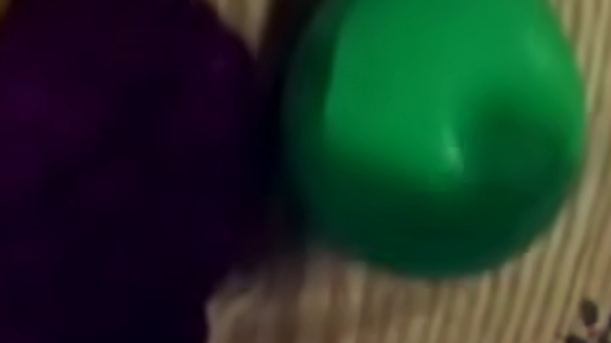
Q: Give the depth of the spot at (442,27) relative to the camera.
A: Approx. 15.7 centimetres
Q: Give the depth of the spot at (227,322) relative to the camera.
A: Approx. 22.3 centimetres
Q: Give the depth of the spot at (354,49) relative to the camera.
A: Approx. 15.8 centimetres
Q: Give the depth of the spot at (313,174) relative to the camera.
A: Approx. 16.5 centimetres
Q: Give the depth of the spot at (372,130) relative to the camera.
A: Approx. 15.8 centimetres
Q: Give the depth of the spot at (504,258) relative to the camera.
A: Approx. 17.3 centimetres
